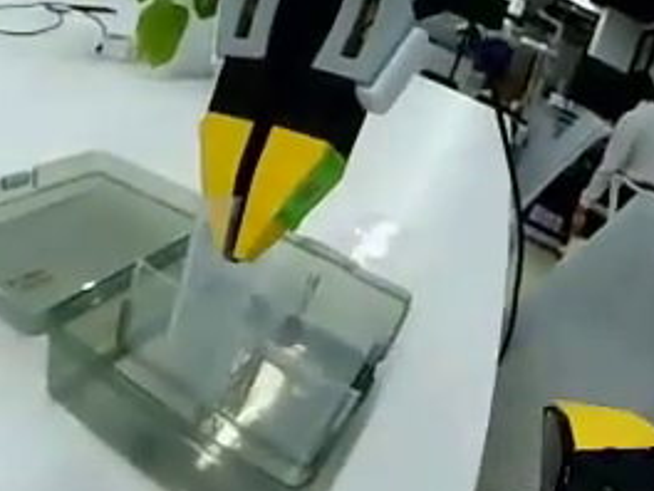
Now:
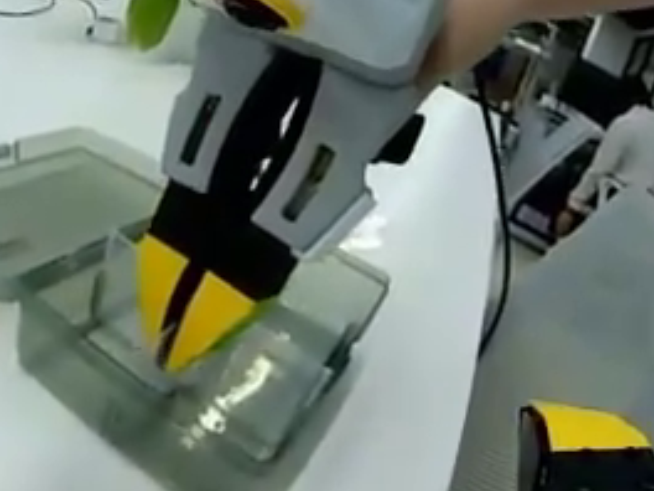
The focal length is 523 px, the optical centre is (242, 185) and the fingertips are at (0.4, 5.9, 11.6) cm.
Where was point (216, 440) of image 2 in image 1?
[235, 457]
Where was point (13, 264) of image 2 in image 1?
[39, 296]
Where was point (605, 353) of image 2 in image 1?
[622, 360]
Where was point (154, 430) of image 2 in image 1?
[182, 453]
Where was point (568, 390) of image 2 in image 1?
[589, 394]
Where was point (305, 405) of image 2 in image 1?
[333, 427]
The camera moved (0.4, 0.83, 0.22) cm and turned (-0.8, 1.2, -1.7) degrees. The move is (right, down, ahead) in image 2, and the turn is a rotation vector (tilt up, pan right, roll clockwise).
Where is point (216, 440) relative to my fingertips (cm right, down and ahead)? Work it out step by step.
In image 1: (235, 457)
Lens distortion: too large to triangulate
Depth by eye ≈ 14.8 cm
Right of the camera ≈ -0.8 cm
Down from the camera ≈ 7.9 cm
Offset = (right, down, depth) − fingertips = (-0.8, 7.9, 14.8) − (0.4, 5.9, 11.6) = (-1.2, 2.0, 3.2) cm
Between the fingers? no
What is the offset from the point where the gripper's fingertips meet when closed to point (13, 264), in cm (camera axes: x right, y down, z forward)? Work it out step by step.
In image 1: (39, 296)
Lens distortion: too large to triangulate
Depth by eye ≈ 21.1 cm
Right of the camera ≈ -10.0 cm
Down from the camera ≈ 3.4 cm
Offset = (right, down, depth) − fingertips = (-10.0, 3.4, 21.1) − (0.4, 5.9, 11.6) = (-10.4, -2.5, 9.5) cm
Between the fingers? no
